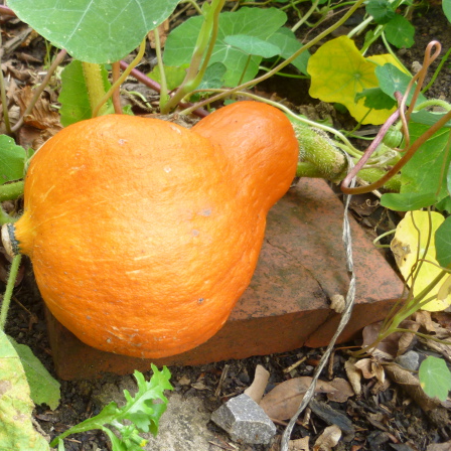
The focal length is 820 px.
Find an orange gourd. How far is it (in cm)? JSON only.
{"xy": [153, 222], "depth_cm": 40.1}
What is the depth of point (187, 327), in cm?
41.4
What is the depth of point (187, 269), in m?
0.404
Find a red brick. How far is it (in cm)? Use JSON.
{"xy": [274, 294], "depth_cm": 48.5}
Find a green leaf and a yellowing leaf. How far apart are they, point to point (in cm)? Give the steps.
Green leaf: at (222, 48), depth ≈ 60.5 cm
Yellowing leaf: at (418, 252), depth ≈ 49.6 cm
Gap across the image ≈ 18.4 cm
Depth gap = 60.5 − 49.6 = 10.9 cm
Straight-line distance = √(gap across the image² + depth gap²) = √(18.4² + 10.9²) = 21.4 cm
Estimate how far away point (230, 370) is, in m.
0.499
